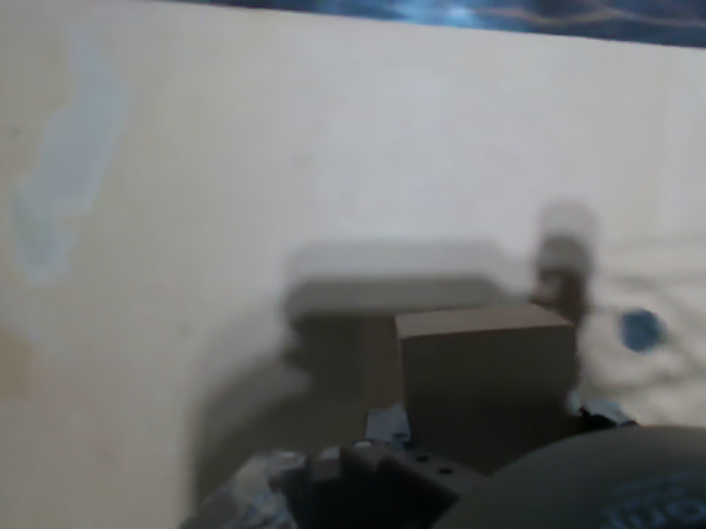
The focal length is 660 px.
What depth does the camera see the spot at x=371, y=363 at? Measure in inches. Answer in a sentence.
The spot at x=371, y=363 is at a depth of 12.4 inches.
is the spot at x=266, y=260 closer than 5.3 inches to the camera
Nope.
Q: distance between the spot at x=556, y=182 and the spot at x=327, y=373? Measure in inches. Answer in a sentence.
The distance of the spot at x=556, y=182 from the spot at x=327, y=373 is about 5.5 inches.
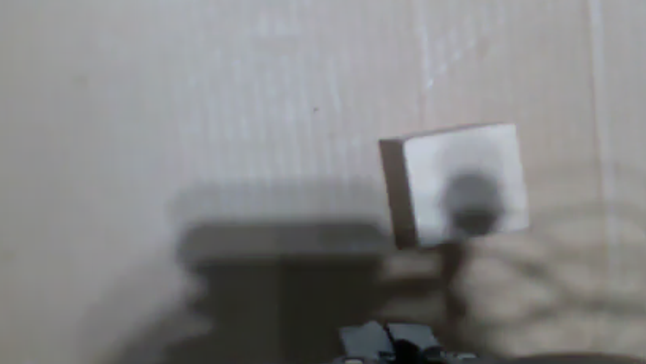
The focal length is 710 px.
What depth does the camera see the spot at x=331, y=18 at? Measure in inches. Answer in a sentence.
The spot at x=331, y=18 is at a depth of 14.0 inches.
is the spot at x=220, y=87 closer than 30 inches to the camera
Yep.
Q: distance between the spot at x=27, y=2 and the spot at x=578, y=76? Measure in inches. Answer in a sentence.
The distance of the spot at x=27, y=2 from the spot at x=578, y=76 is about 10.8 inches.
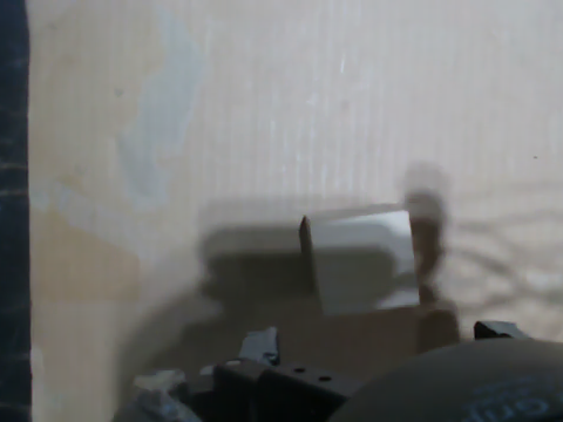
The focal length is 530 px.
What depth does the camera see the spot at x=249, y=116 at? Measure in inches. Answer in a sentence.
The spot at x=249, y=116 is at a depth of 12.3 inches.
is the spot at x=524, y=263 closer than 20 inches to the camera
Yep.
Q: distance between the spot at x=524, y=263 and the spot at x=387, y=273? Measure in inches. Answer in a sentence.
The distance of the spot at x=524, y=263 from the spot at x=387, y=273 is about 4.1 inches.
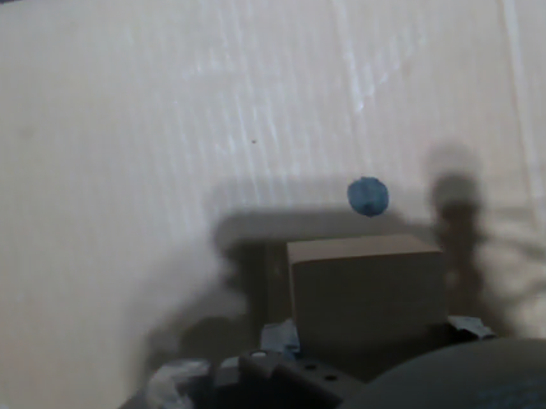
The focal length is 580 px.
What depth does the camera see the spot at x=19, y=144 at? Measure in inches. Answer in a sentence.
The spot at x=19, y=144 is at a depth of 11.7 inches.
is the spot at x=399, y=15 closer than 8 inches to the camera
Nope.
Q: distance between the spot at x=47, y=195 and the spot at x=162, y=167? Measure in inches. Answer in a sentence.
The distance of the spot at x=47, y=195 from the spot at x=162, y=167 is about 2.4 inches.
